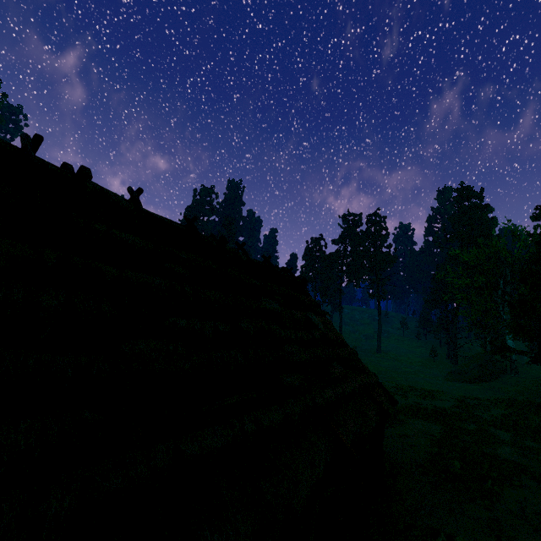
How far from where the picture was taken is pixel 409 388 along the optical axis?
103ft

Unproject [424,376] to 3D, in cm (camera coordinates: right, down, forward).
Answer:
(2394, 1646, 4197)

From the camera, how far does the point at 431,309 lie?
70.2m

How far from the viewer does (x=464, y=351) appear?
71.6 m

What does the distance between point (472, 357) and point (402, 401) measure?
28645mm

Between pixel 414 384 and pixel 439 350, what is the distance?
45.9 meters

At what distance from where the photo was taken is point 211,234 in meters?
8.61

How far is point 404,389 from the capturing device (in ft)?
98.0

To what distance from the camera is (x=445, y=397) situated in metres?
27.7

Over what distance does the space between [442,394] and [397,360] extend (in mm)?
31805

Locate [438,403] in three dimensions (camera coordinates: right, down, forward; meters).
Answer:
(15.34, 12.17, 24.73)

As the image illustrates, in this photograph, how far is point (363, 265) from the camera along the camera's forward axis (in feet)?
225

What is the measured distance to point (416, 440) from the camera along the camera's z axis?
509 inches

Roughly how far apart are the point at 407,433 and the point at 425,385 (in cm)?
2560

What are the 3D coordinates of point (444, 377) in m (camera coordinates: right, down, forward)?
(27.63, 17.01, 43.03)

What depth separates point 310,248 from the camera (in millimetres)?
76562
